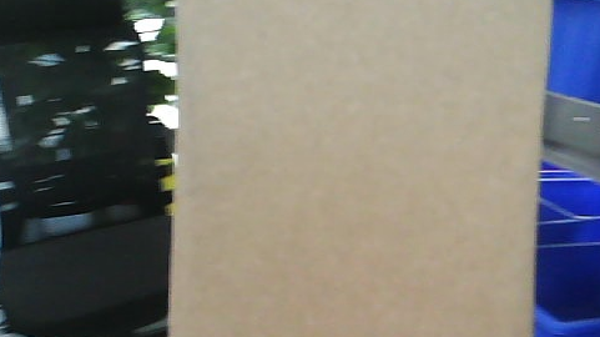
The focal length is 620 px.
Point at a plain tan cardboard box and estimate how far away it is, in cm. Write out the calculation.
Position in the image: (359, 234)
Endpoints: (173, 240), (534, 248)
Size in the image = sqrt((534 - 173)**2 + (248 - 240)**2) = 361 px
Physical size ~ 4.7 cm
Depth = focal length * physical size / size in the image = 620 * 4.7 / 361 = 8.1 cm
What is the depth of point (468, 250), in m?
0.082
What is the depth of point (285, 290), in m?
0.081
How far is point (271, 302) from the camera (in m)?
0.081
